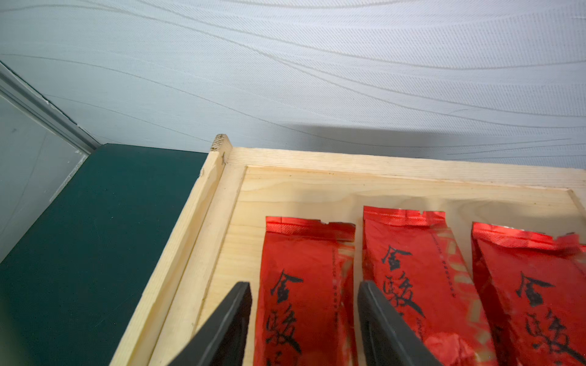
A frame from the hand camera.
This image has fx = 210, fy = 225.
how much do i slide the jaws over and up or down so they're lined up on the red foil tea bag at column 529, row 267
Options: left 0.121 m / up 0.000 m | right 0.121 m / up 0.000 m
right 0.121 m / up 0.000 m
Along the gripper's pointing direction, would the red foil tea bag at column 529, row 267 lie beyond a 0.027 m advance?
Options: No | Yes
No
